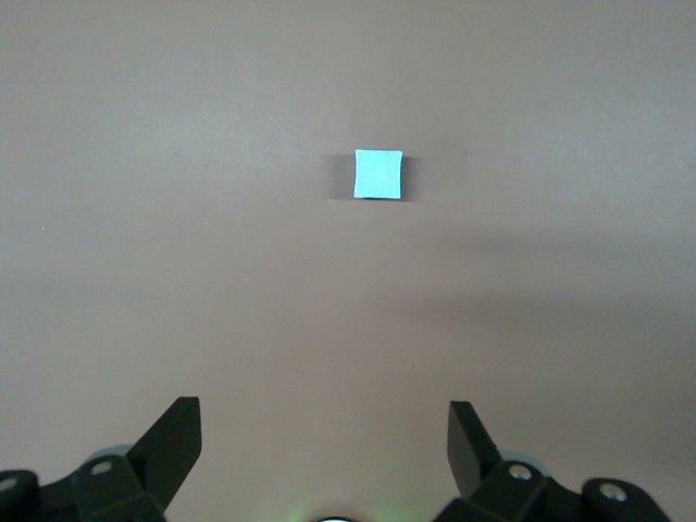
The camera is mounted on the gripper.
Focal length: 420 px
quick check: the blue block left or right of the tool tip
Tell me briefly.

Right, as far as I can tell.

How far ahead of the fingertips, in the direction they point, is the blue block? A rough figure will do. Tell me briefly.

Around 38 centimeters to go.

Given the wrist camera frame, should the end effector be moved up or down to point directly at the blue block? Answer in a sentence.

Move the hand up.

